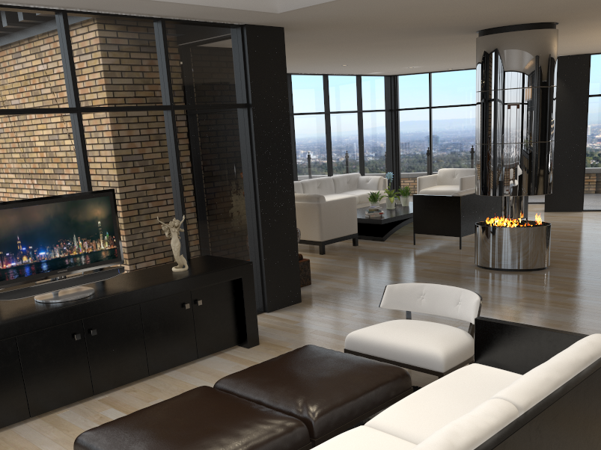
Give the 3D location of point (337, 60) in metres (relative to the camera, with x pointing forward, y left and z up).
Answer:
(10.41, -0.57, 2.47)

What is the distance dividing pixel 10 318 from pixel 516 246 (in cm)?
563

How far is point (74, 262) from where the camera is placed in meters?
4.75

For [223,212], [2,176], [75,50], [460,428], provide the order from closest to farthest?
1. [460,428]
2. [2,176]
3. [75,50]
4. [223,212]

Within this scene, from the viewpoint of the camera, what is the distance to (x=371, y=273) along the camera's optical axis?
8.13m

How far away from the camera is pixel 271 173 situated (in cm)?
659

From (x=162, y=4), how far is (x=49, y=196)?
1.67 m

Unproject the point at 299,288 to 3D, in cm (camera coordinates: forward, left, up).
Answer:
(696, 1, -68)

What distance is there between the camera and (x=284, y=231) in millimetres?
6764

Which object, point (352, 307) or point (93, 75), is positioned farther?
point (352, 307)

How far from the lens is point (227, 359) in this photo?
535 centimetres

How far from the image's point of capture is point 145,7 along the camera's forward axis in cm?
521

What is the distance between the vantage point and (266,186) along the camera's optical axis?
6555 millimetres

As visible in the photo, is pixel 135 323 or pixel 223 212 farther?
pixel 223 212

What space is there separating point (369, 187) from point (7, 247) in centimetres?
927

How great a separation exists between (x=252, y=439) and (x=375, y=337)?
1588mm

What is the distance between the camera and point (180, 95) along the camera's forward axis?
19.4 ft

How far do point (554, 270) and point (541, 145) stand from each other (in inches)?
57.5

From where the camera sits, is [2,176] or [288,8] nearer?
[2,176]

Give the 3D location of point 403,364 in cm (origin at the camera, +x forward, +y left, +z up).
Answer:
(414, -66, -89)

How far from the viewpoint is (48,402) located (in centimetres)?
442

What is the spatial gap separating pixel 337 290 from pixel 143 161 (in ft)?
9.06

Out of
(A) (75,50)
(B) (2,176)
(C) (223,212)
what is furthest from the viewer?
(C) (223,212)
